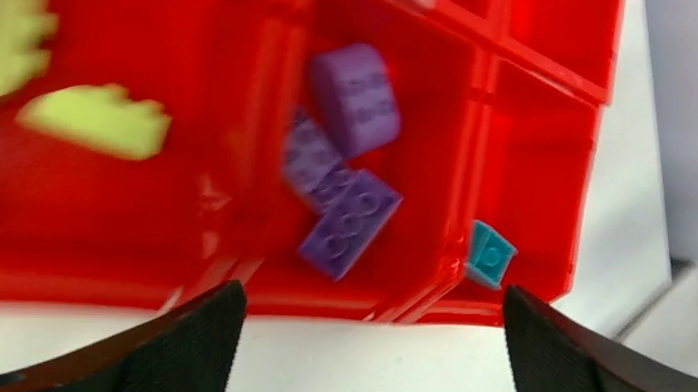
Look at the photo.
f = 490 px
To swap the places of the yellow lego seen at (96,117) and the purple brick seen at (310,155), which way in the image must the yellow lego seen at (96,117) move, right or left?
Right.
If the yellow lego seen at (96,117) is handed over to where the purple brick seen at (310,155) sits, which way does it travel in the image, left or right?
Right.
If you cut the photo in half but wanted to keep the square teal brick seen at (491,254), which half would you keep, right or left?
Right.
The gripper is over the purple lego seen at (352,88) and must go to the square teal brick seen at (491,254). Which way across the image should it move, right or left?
Right.
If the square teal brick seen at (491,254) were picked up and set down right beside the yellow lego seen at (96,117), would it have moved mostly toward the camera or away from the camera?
Toward the camera.
